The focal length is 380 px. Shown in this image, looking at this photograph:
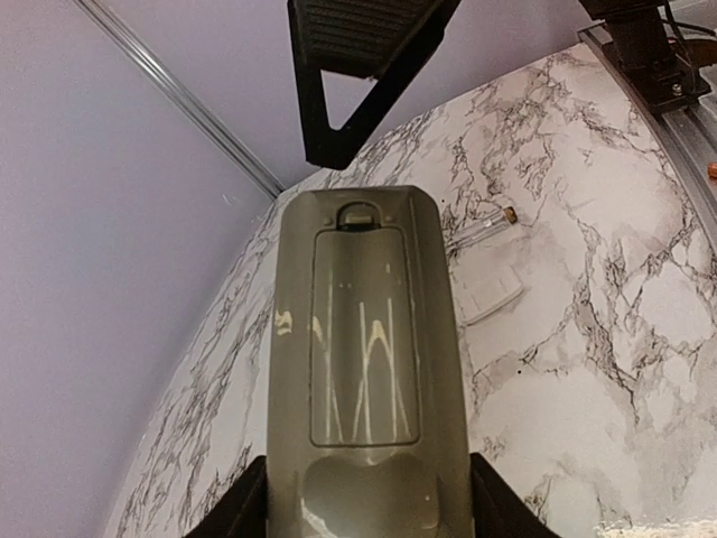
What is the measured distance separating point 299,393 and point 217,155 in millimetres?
837

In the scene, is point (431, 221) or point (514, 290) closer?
point (431, 221)

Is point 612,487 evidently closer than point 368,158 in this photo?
Yes

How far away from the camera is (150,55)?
0.660 metres

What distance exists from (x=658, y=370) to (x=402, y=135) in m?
0.531

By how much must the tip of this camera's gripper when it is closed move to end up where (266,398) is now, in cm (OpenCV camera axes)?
(-10.2, 7.0, 26.9)

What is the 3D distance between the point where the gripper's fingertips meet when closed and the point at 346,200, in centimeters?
7.7

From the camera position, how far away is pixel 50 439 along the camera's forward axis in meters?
0.418

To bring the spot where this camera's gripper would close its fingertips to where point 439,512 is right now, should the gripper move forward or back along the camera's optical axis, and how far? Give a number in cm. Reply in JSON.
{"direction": "back", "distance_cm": 2.4}

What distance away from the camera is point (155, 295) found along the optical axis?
2.044 feet

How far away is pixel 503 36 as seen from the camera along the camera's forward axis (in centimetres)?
48.4

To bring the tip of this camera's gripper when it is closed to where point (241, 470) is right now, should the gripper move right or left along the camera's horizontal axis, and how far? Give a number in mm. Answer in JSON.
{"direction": "left", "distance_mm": 117}

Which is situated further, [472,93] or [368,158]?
[368,158]

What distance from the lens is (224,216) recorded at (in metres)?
0.773

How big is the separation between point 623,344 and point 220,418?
15.66 inches

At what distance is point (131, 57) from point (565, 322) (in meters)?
0.949

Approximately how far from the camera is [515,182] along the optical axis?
0.327 meters

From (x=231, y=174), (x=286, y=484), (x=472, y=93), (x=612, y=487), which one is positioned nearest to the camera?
(x=286, y=484)

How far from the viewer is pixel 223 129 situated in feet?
2.571

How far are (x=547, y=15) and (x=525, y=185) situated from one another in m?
0.363

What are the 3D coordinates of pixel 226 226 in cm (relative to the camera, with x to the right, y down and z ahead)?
(-29.7, -10.7, 77.2)

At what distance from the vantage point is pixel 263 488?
7.8 centimetres

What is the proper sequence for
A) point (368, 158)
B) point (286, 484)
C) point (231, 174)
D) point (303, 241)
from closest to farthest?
1. point (286, 484)
2. point (303, 241)
3. point (368, 158)
4. point (231, 174)

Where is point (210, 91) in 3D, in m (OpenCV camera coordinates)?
(-0.343, -0.409, 0.721)

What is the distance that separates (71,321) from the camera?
1.628 feet

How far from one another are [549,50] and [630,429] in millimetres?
562

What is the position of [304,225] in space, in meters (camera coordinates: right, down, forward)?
(-0.017, -0.014, 0.105)
